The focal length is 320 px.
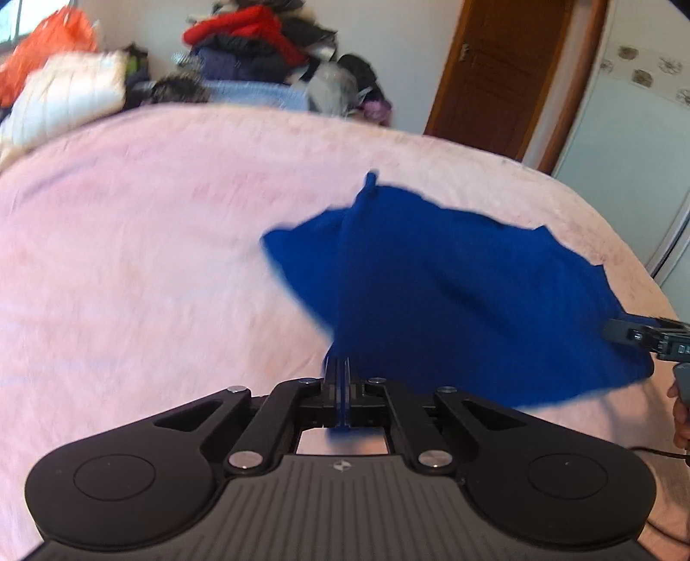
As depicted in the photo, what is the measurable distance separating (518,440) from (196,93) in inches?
33.41

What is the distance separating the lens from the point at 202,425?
71 mm

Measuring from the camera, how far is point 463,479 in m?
0.05

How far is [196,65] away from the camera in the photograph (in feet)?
4.12

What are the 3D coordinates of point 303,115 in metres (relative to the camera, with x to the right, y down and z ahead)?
(-0.081, -0.372, 0.633)

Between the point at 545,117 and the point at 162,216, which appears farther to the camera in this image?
the point at 545,117

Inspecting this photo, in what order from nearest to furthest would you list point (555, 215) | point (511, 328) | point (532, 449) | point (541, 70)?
point (532, 449), point (511, 328), point (555, 215), point (541, 70)

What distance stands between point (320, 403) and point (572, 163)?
64.27 inches

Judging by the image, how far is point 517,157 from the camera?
2.34 meters

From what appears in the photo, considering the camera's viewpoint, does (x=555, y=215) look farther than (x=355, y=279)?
Yes

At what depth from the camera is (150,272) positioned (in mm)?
234

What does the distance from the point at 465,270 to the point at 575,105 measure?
1495 millimetres

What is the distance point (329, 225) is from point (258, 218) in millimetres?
75

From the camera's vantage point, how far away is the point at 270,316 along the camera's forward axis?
0.764 feet

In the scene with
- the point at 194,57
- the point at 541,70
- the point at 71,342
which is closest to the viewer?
the point at 71,342

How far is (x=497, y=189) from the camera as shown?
0.55m

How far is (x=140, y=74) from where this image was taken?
2.540 ft

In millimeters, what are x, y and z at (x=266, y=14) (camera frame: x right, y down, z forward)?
(-387, -1414, 1204)

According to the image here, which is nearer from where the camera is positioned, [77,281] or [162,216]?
[77,281]

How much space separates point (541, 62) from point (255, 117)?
2.56 meters

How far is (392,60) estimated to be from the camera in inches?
74.98

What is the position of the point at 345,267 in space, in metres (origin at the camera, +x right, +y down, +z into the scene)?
(0.004, -0.015, 0.253)

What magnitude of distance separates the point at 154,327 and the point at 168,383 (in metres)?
0.05
